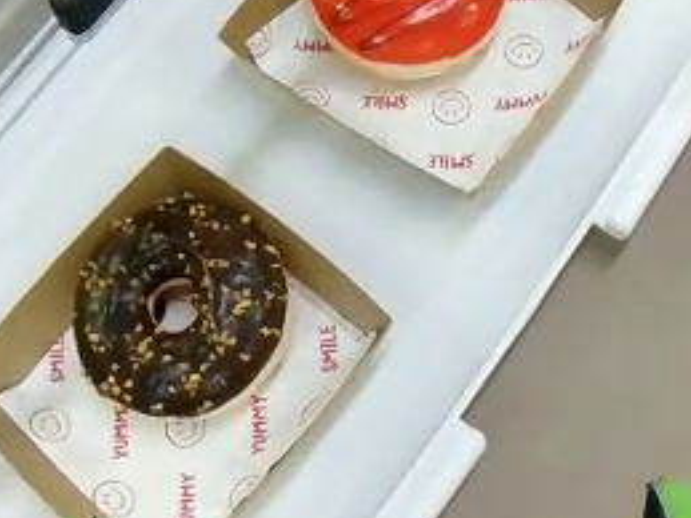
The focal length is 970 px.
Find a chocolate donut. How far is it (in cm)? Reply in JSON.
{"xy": [180, 289], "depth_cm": 39.8}
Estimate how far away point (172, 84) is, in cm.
46.1
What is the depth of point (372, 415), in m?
0.39
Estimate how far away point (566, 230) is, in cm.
40.6
